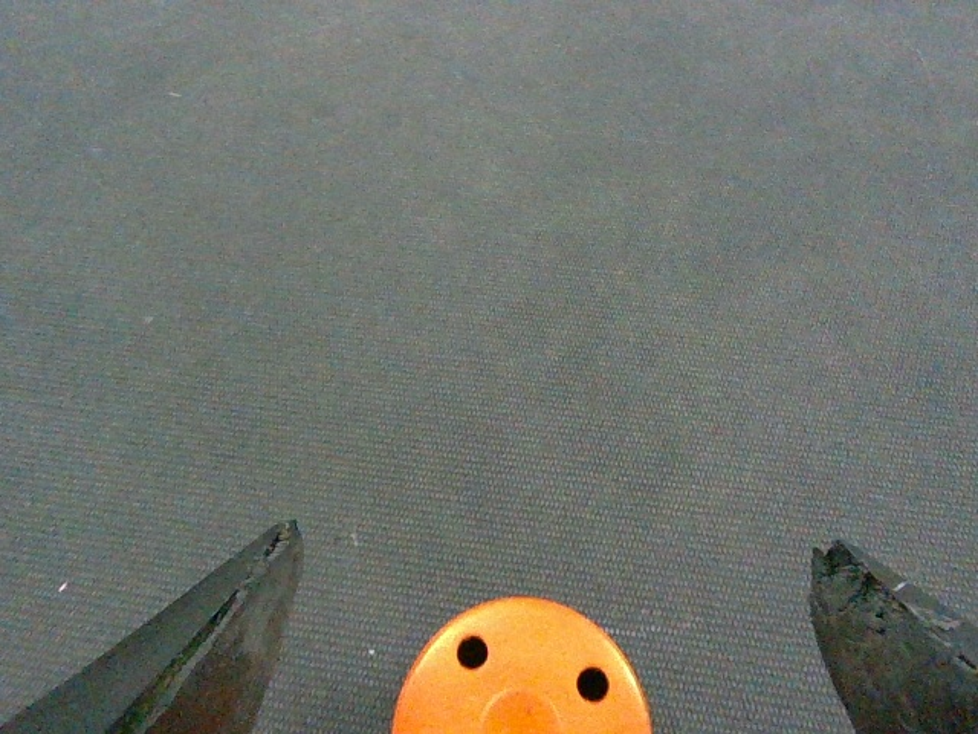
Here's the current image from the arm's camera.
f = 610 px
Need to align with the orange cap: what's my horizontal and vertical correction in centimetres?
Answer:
0.5 cm left, 2.6 cm down.
